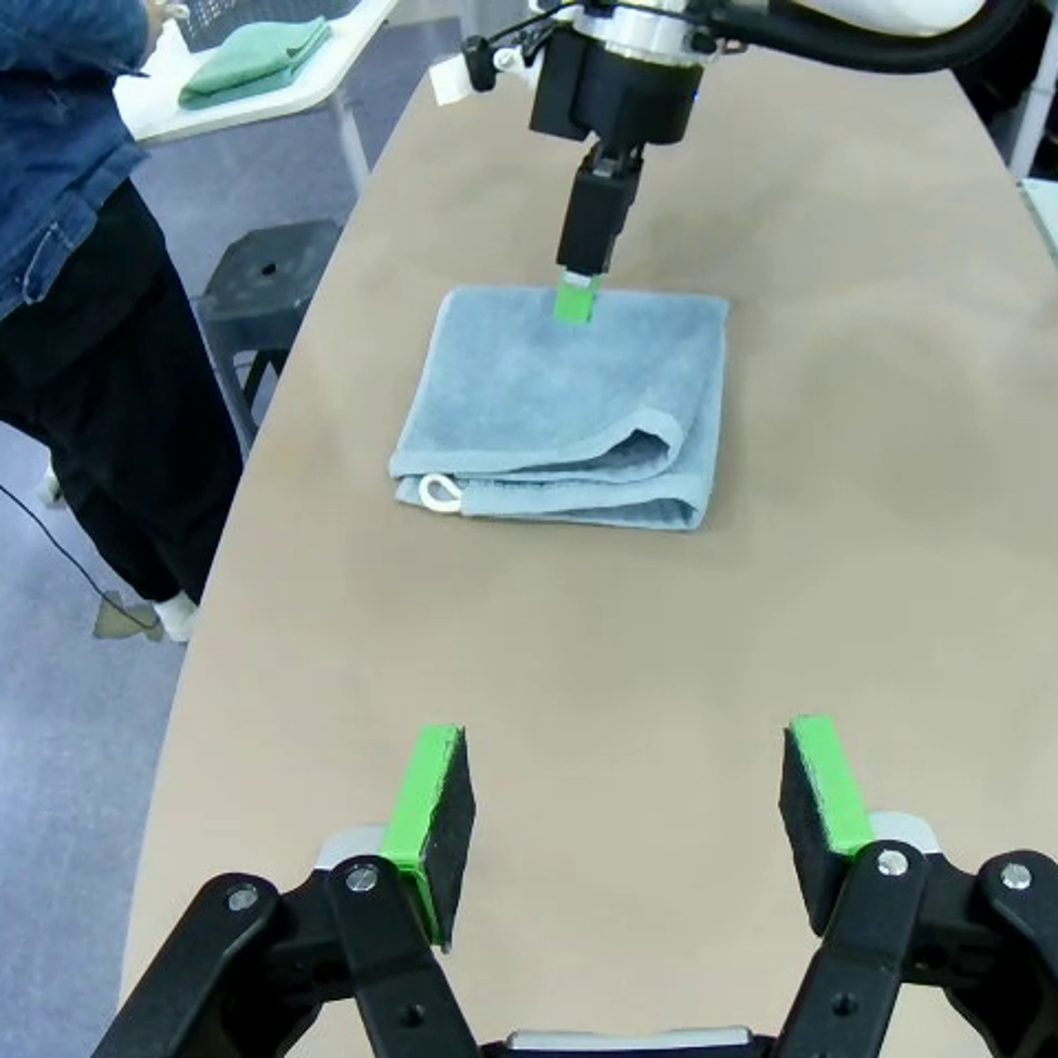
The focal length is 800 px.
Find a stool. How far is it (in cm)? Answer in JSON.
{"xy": [263, 285], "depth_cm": 130.5}
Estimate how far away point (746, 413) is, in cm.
49.5
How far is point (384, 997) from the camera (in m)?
0.075
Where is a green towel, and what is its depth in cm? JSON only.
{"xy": [263, 56], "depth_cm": 79.3}
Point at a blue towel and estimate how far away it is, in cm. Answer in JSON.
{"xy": [552, 419], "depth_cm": 49.6}
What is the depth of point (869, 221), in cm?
59.7
